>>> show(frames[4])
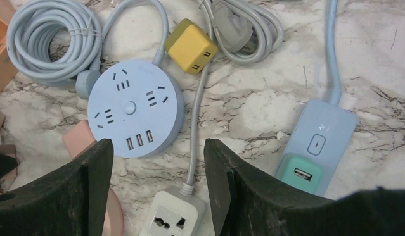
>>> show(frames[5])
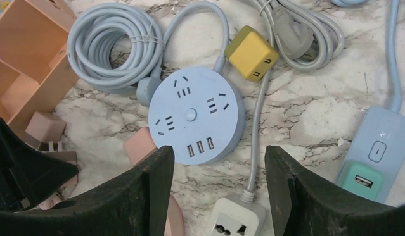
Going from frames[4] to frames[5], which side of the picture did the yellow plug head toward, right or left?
Right.

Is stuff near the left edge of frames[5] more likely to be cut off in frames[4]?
Yes.

